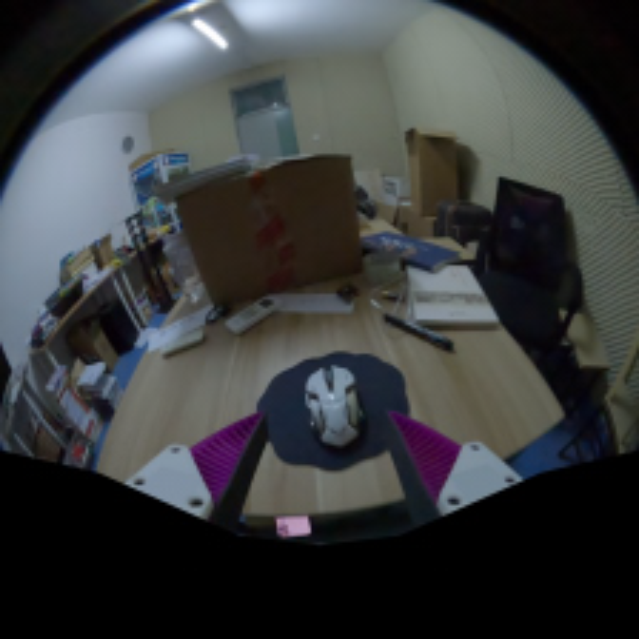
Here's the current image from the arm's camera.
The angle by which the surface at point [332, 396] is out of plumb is 85 degrees.
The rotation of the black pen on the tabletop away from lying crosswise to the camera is 49 degrees.
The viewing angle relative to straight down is 54 degrees.
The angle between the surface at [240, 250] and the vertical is 0 degrees.
